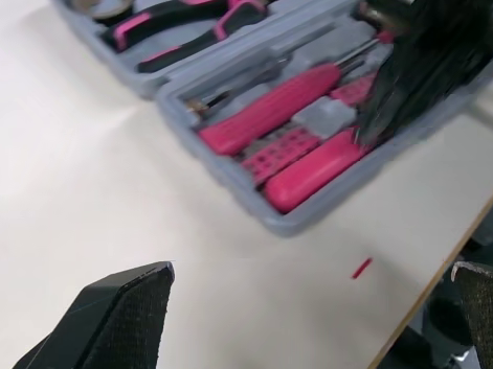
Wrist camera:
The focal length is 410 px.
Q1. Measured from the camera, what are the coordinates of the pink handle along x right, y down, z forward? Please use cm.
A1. (-2.8, -5.9, 22.8)

